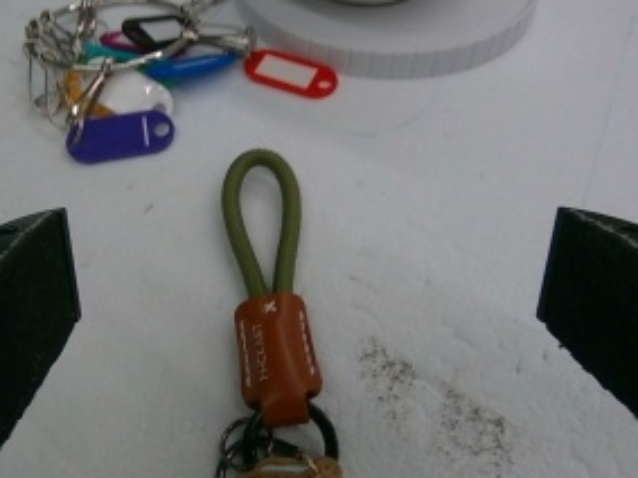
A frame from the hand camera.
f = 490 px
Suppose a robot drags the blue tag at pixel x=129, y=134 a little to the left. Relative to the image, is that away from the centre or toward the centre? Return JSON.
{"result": "away from the centre"}
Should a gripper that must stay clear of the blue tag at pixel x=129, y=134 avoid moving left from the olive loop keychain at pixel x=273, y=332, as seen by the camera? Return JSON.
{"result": "yes"}
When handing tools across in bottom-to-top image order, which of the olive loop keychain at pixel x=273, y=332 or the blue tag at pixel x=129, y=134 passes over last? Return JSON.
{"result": "the blue tag"}
